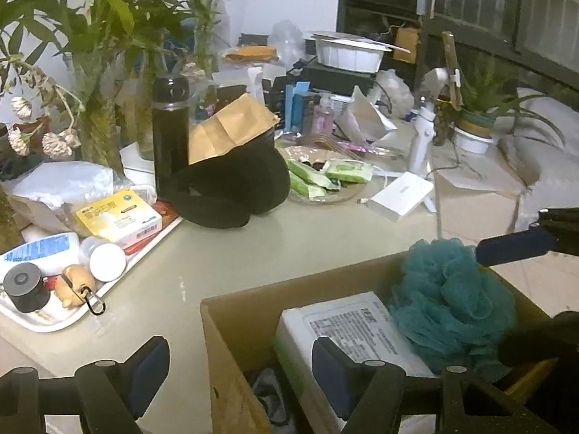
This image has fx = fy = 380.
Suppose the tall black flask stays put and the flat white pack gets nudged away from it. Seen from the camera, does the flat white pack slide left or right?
right
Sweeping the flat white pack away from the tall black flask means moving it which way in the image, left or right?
right
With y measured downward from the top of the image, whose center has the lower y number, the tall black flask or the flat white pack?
the tall black flask
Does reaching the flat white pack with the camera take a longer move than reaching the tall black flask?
no
